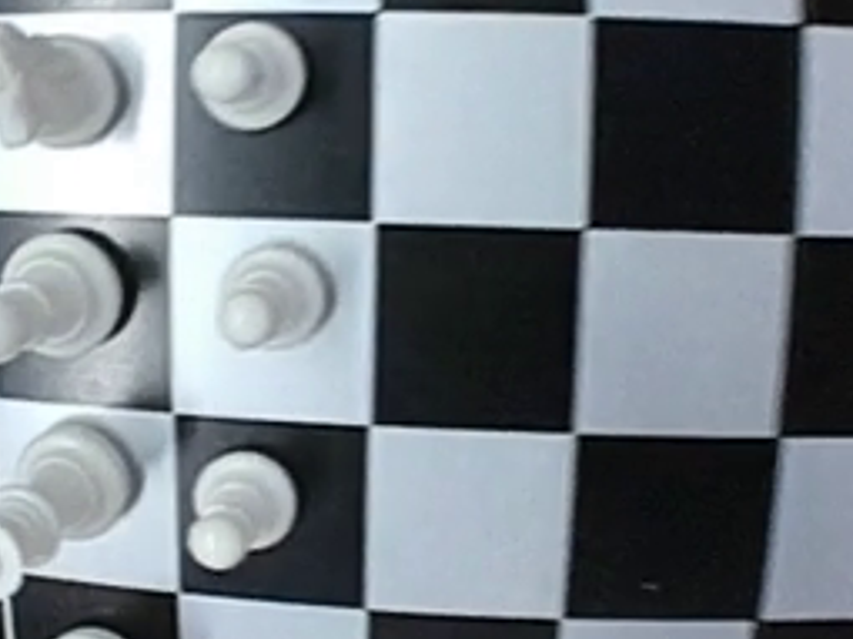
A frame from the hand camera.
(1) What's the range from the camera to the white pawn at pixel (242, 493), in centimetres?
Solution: 17 centimetres
